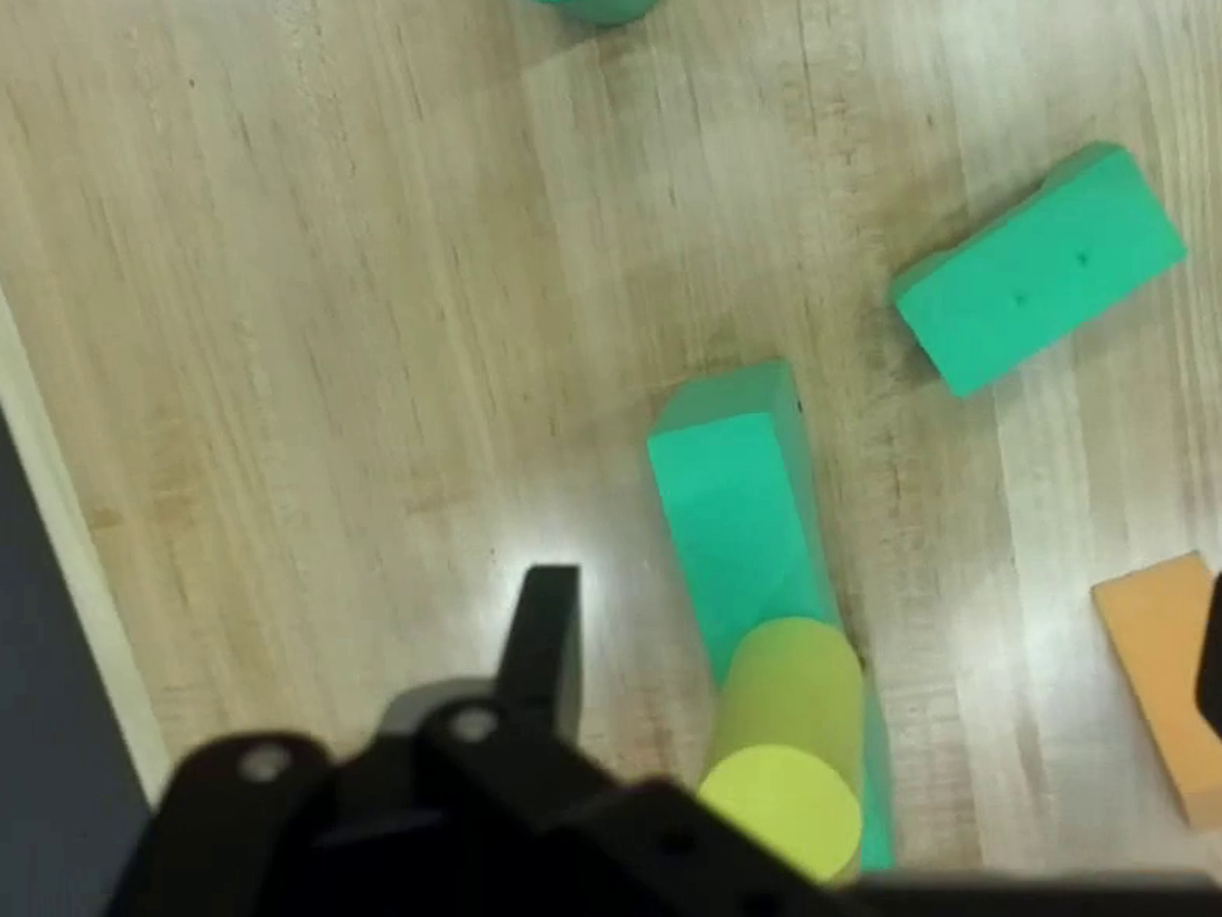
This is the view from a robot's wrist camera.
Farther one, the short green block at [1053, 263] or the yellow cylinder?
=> short green block
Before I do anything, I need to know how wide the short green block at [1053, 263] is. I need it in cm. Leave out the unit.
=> 4
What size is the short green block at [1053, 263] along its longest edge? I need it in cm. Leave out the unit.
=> 7
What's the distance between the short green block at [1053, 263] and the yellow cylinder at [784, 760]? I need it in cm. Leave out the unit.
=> 16
